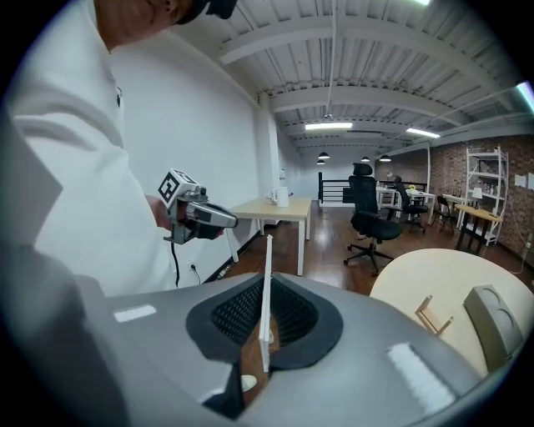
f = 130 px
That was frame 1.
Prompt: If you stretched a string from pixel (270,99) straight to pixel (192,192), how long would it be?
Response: 3.09m

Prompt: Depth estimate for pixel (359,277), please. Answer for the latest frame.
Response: 1.15m

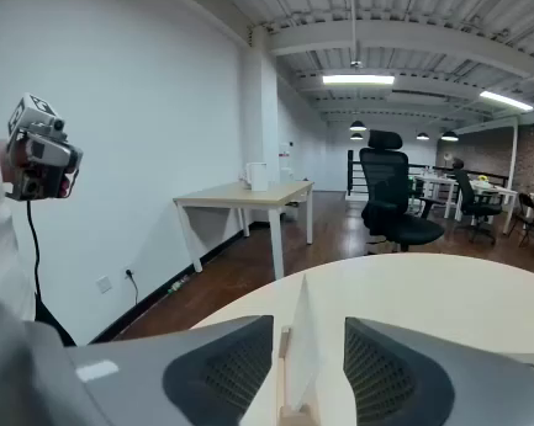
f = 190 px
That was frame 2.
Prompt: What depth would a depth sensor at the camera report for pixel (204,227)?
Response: 1.94m

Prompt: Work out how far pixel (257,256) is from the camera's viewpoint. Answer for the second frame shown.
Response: 2.02m

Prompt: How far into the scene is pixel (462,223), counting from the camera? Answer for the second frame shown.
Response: 2.20m

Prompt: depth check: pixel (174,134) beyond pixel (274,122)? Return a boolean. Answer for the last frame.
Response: False

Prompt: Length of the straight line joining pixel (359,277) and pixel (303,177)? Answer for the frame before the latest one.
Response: 5.27m

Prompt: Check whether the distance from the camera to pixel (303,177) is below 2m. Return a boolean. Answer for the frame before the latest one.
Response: False

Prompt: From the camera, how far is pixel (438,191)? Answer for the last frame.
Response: 3.08m

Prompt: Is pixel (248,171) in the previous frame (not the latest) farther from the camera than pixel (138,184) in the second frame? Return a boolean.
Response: True

